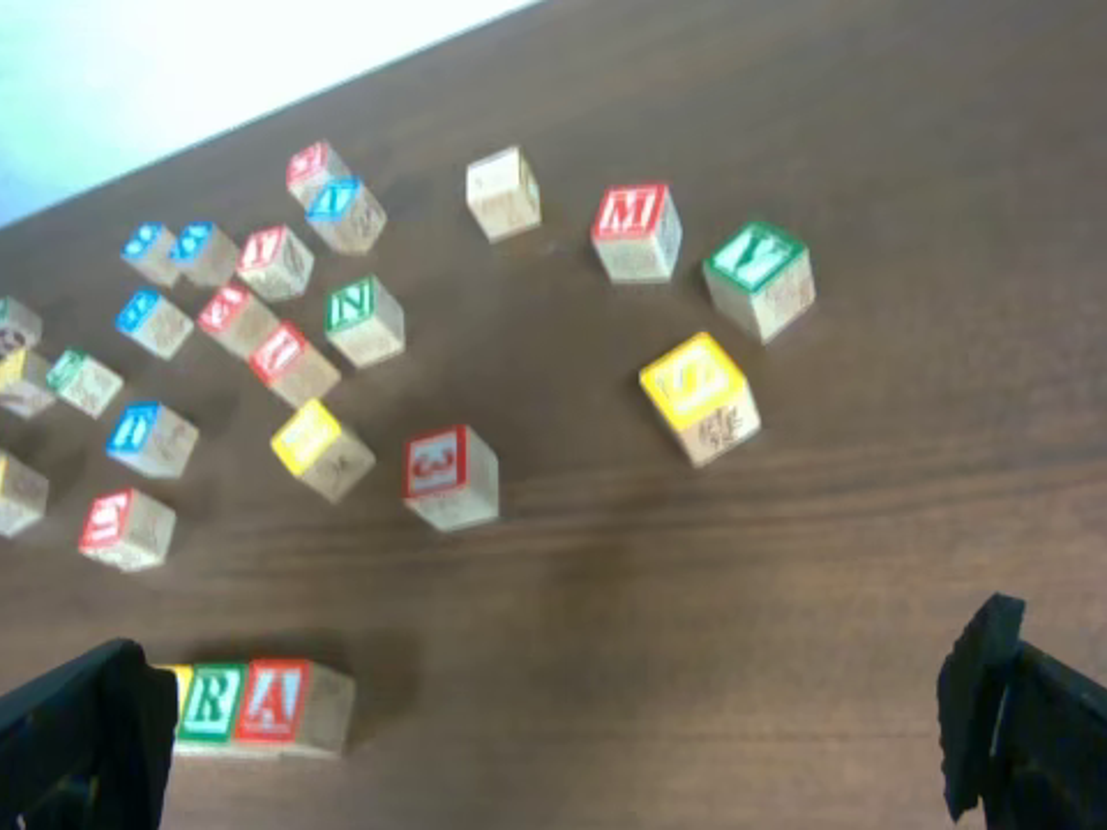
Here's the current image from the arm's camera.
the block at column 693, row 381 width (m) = 0.03
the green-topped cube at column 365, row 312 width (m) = 0.04
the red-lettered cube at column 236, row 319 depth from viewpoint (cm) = 43
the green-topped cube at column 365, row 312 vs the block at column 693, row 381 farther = green-topped cube
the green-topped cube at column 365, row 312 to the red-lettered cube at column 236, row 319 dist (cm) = 10
